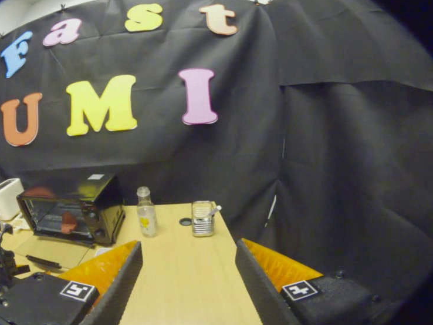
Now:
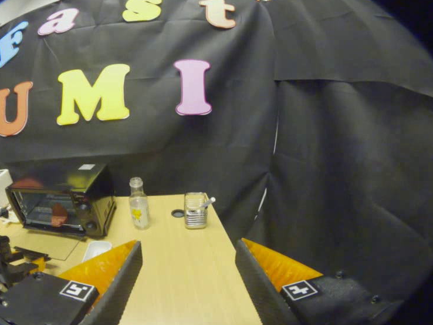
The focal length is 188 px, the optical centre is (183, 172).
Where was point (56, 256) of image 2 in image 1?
[66, 265]
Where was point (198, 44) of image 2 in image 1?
[201, 53]
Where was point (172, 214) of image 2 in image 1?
[180, 222]
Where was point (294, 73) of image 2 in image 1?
[298, 77]
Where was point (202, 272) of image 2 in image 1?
[207, 279]
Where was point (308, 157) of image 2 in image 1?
[316, 162]
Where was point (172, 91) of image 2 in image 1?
[178, 101]
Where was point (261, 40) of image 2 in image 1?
[263, 45]
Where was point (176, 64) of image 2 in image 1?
[180, 74]
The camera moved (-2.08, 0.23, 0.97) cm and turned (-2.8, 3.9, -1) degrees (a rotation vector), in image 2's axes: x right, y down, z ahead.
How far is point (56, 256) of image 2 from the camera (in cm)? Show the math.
Match in image 1: (66, 265)
Lens distortion: too large to triangulate
Estimated depth: about 42.7 cm
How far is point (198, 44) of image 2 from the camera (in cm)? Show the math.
Match in image 1: (201, 53)
Lens distortion: too large to triangulate
Estimated depth: about 70.2 cm
